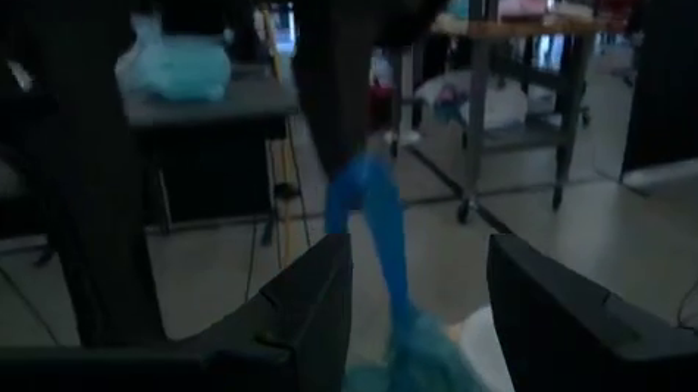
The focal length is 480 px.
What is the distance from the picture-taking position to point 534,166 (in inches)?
122.59

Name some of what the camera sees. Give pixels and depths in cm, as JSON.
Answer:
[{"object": "drawstring", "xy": [372, 212], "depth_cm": 14.4}]

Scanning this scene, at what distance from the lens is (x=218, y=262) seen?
7.169 ft

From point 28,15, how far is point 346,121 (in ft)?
0.268

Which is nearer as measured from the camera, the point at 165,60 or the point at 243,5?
the point at 243,5

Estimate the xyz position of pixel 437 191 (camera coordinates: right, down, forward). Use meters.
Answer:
(0.526, -0.027, 2.804)

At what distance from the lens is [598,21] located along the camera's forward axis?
222.2cm

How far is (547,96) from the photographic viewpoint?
285.6 cm

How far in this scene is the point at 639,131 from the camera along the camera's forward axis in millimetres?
2798

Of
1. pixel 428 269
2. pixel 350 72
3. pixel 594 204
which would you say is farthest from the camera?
pixel 594 204

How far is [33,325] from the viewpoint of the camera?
177.6 centimetres

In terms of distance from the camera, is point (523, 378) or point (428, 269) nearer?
point (523, 378)

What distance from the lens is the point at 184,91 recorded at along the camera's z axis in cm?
78.4

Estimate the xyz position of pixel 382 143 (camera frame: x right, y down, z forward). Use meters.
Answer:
(0.258, -0.399, 3.554)

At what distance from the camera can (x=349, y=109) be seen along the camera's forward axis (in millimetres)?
137

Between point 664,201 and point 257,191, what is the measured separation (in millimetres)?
2257

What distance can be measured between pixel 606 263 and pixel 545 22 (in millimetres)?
1165

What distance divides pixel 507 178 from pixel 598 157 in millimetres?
811
